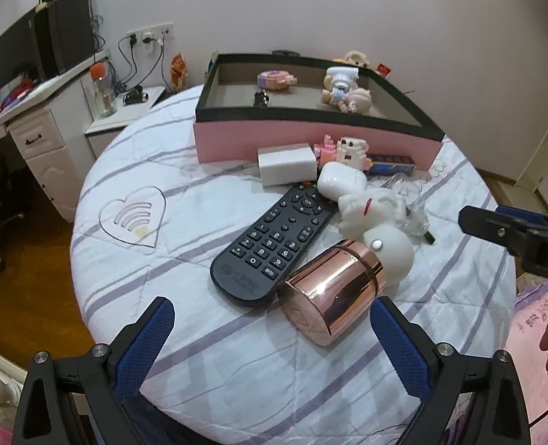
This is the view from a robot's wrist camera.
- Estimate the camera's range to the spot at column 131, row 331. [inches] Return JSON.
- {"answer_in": 2.9}
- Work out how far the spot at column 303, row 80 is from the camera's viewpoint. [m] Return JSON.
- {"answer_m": 0.373}
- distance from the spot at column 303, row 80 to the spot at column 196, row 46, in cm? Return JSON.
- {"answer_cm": 88.9}
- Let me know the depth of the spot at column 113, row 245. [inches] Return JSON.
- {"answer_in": 6.3}
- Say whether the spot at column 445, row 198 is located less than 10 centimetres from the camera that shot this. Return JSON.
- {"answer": false}
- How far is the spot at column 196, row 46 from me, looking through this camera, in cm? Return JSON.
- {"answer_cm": 88.6}
